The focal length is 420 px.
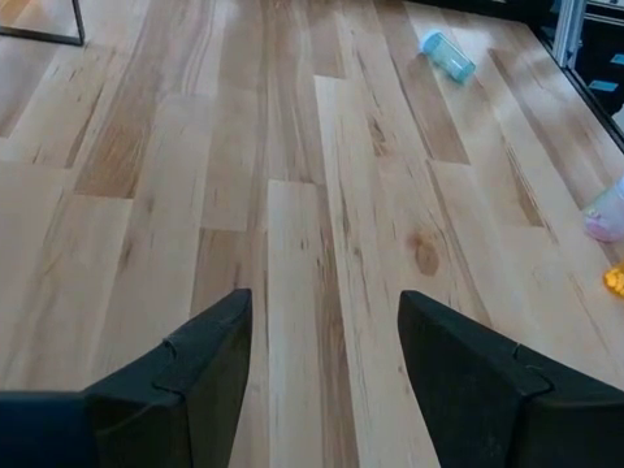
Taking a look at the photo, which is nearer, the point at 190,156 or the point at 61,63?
the point at 190,156

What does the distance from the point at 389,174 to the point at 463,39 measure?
28.7cm

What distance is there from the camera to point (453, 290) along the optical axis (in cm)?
28.5

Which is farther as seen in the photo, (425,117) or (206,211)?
(425,117)

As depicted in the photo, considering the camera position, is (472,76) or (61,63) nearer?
(61,63)

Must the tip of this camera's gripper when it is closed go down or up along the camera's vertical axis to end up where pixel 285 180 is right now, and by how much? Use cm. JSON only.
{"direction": "up", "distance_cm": 6.0}

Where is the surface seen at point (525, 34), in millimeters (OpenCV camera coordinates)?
(284, -265, 568)

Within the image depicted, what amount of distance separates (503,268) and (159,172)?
0.253 m

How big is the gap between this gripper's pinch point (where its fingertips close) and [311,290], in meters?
0.152

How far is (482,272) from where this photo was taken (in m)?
0.299

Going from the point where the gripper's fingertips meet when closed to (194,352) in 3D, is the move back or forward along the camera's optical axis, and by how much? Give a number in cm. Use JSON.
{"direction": "back", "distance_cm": 4.1}

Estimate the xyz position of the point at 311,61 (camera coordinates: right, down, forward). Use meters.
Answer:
(-0.001, -0.169, 0.415)

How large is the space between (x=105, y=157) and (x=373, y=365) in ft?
0.735

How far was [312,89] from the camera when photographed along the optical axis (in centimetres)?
38.7

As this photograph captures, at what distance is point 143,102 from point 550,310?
33.8 centimetres

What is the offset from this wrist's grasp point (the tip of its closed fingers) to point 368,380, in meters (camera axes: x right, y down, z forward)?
(0.026, 0.062, 0.128)

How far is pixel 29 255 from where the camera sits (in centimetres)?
23.2

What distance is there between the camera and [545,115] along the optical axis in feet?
1.469

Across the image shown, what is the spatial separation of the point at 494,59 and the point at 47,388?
53.8 centimetres

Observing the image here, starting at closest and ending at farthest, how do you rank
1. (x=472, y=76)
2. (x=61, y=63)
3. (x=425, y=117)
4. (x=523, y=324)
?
1. (x=523, y=324)
2. (x=61, y=63)
3. (x=425, y=117)
4. (x=472, y=76)

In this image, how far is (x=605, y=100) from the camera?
68.2 centimetres

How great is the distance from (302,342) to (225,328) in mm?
168

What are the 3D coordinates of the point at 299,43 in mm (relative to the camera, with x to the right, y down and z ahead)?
(-13, -195, 431)

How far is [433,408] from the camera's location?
0.290 ft

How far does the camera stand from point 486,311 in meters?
0.281

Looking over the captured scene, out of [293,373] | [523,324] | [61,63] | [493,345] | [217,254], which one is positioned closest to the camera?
[493,345]

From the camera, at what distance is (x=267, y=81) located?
38.0 centimetres
